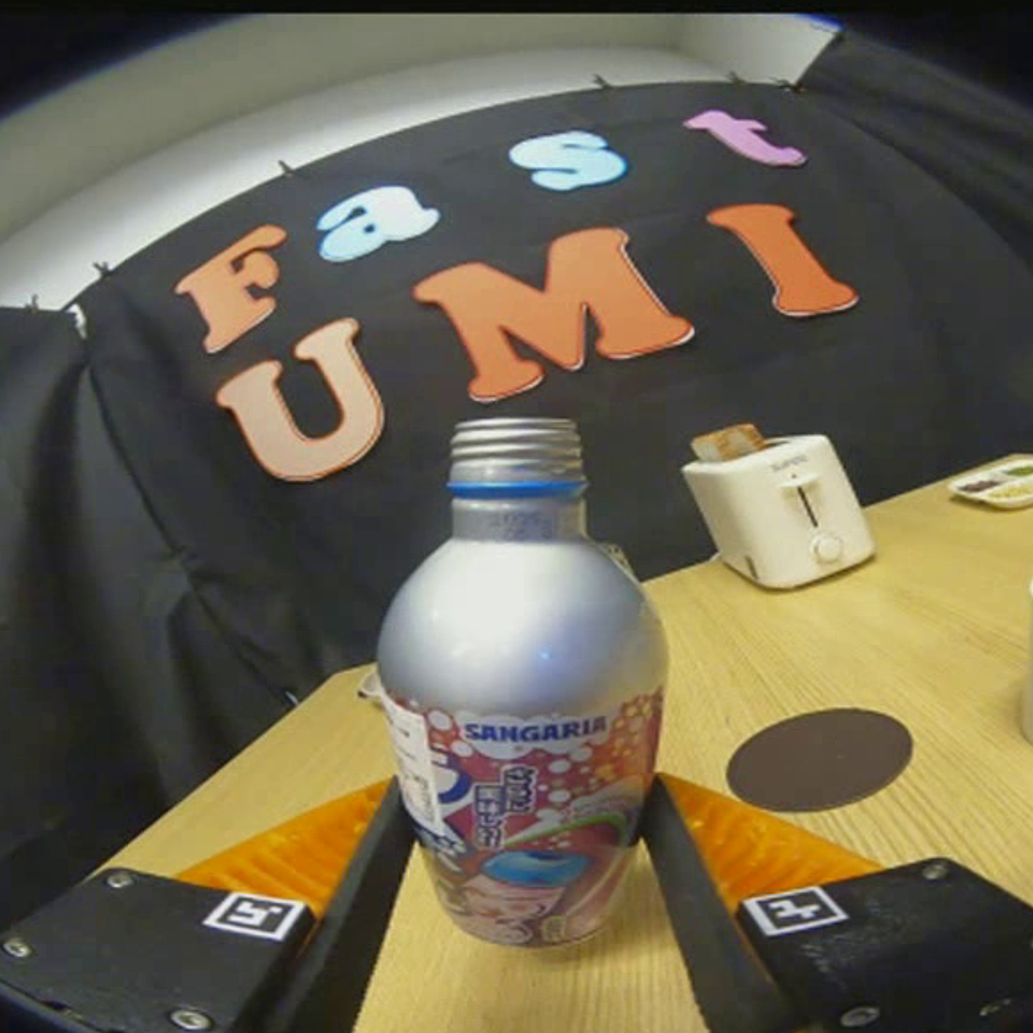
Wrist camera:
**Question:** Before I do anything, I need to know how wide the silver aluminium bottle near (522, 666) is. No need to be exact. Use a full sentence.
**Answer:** The width across the silver aluminium bottle near (522, 666) works out to 6 centimeters.

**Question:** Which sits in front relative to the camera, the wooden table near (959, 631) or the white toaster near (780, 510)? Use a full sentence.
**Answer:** Of the wooden table near (959, 631) and the white toaster near (780, 510), the one in front from the camera's view is the wooden table.

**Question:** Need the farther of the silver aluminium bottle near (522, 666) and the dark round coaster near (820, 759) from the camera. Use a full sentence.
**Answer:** Of the pair the silver aluminium bottle near (522, 666) and the dark round coaster near (820, 759), the one farther out is the dark round coaster.

